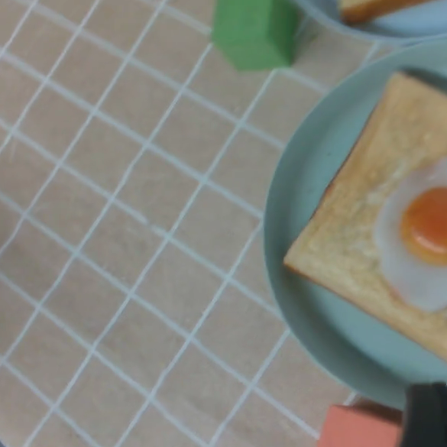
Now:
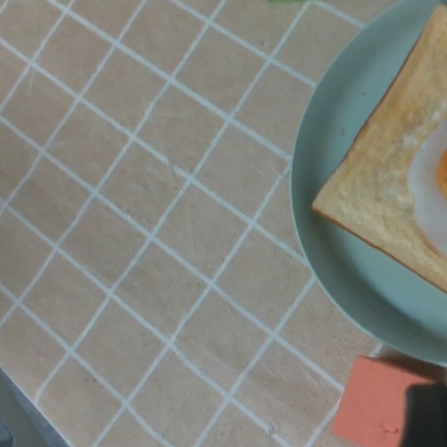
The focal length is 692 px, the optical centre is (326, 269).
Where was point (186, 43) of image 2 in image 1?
[161, 108]
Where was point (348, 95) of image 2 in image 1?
[315, 155]
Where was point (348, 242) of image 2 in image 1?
[319, 295]
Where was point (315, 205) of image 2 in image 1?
[286, 260]
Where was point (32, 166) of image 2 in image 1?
[15, 228]
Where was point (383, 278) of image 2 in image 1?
[355, 328]
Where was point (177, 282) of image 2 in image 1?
[157, 337]
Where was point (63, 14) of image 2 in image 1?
[42, 84]
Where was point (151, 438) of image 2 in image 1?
out of view
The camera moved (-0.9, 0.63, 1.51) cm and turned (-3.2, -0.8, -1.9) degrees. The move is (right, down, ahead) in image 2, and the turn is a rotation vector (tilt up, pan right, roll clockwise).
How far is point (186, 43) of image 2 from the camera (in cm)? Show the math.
In image 1: (161, 108)
Lens distortion: small
Corrected for the turn = (161, 108) rotated by (3.2, 0.8, 1.9) degrees = (175, 62)
Shift in y = 62 - 43 = 19 px
Pixels from centre = 62 - 269 = -207 px
Depth = (focal length * move down - pixels from centre * move ahead) / shift = (692 * 0.63 - (-207) * 1.51) / 19 = (435.96 - (-312.57)) / 19 = 748.53 / 19 = 39.4 cm
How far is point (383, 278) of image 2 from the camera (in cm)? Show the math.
In image 1: (355, 328)
Lens distortion: small
Corrected for the turn = (355, 328) rotated by (3.2, 0.8, 1.9) degrees = (363, 290)
Shift in x = 363 - 383 = -20 px
Pixels from centre = 363 - 326 = 37 px
Depth = (focal length * move right - pixels from centre * move ahead) / shift = (692 * (-0.9) - 37 * 1.51) / (-20) = (-622.8 - 55.87) / (-20) = -678.67 / (-20) = 33.9 cm
